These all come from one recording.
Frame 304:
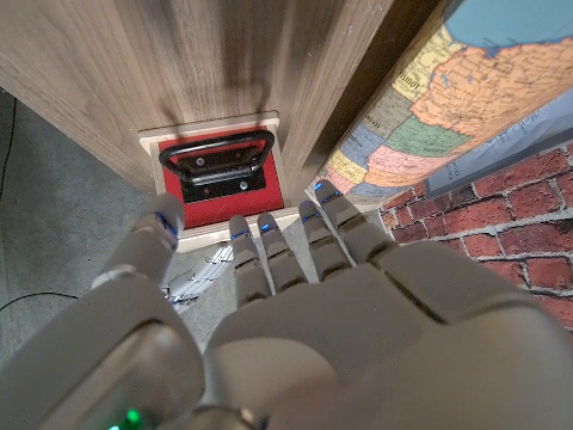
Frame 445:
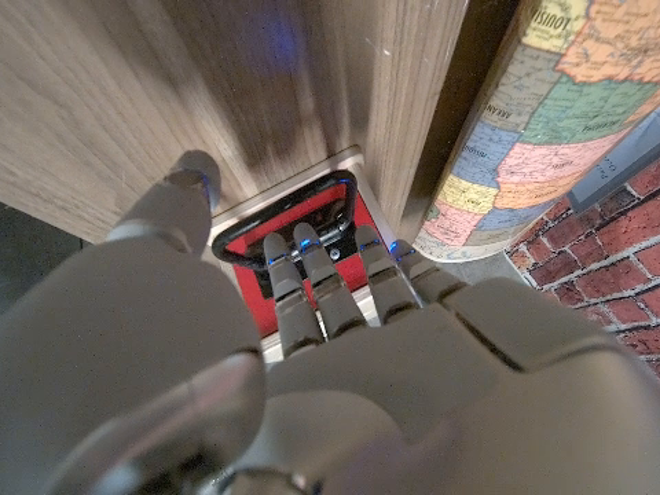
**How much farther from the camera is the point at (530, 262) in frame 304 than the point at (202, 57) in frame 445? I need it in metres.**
0.454

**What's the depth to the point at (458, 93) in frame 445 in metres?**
0.255

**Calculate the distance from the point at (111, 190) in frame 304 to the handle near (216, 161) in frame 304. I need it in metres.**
0.872

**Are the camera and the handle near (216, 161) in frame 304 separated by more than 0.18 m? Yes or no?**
yes

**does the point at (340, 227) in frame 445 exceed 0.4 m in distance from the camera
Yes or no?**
no

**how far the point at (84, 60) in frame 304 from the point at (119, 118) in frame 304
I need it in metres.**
0.068

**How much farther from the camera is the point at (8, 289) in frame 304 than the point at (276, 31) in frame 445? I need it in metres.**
0.681

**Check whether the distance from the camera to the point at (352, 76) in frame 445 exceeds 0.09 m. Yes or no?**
yes

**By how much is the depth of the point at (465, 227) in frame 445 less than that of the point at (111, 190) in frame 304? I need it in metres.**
0.629

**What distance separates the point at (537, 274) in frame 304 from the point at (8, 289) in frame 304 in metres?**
1.486

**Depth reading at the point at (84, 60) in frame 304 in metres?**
0.176

